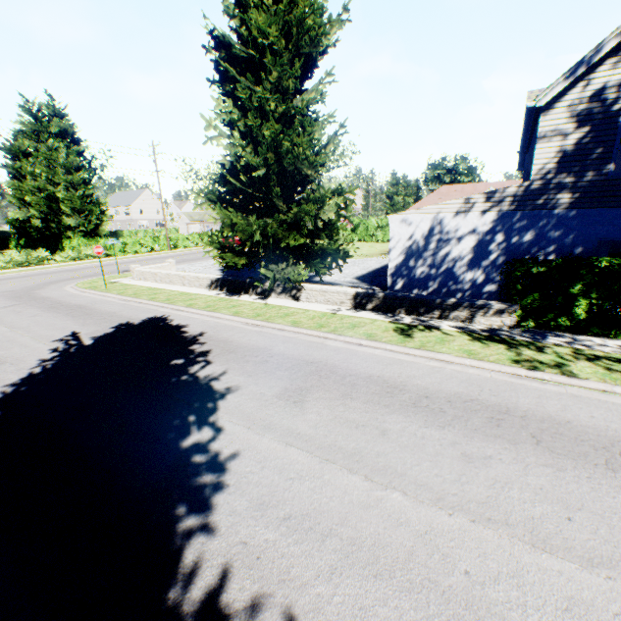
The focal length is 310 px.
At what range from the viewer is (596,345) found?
8.14 m

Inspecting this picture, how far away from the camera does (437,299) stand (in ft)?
34.1

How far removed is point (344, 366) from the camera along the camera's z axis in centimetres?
771

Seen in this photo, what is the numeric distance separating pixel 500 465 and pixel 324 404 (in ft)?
9.78

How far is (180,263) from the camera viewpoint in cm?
2716

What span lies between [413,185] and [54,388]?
70241 millimetres

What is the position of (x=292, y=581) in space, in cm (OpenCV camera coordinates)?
(-18, 274, 319)

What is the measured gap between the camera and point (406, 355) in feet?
26.9

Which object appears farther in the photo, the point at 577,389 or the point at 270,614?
the point at 577,389

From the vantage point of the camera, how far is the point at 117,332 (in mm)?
10623

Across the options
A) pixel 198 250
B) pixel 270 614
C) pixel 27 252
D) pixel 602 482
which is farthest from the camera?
pixel 198 250

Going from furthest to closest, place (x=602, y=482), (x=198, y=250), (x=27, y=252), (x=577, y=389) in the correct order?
(x=198, y=250)
(x=27, y=252)
(x=577, y=389)
(x=602, y=482)

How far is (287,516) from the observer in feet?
12.7

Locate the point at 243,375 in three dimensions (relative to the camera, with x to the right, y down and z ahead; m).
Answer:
(-1.57, 1.53, 7.42)

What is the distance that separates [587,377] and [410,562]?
235 inches

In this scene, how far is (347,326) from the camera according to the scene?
10.2 metres

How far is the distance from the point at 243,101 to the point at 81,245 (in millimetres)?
34466

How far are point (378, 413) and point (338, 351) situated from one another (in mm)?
2885

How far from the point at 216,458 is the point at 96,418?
2.83m

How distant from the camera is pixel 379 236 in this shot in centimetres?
4050

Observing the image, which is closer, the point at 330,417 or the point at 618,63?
the point at 330,417

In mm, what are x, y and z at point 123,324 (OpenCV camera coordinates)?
(-6822, 507, 11442)

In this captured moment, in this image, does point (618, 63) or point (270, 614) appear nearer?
point (270, 614)
